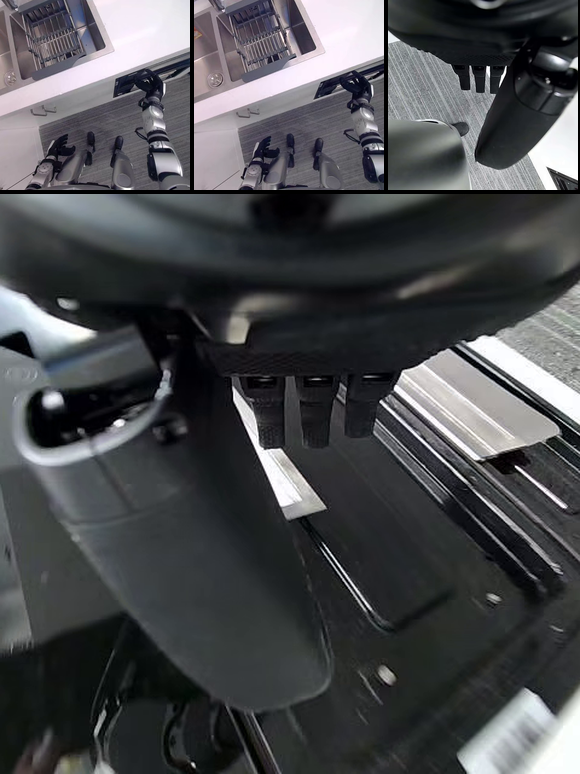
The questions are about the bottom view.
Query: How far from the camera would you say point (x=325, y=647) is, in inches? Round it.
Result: In camera coordinates, point (x=325, y=647) has a depth of 3 in.
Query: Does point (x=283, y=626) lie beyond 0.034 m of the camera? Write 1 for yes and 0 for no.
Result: 1
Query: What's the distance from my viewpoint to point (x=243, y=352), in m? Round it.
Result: Point (x=243, y=352) is at a depth of 0.06 m.
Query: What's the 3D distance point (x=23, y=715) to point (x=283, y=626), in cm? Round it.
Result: Going straight from point (x=23, y=715) to point (x=283, y=626) covers 10 cm.
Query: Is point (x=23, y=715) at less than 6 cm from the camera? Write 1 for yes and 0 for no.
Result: 0
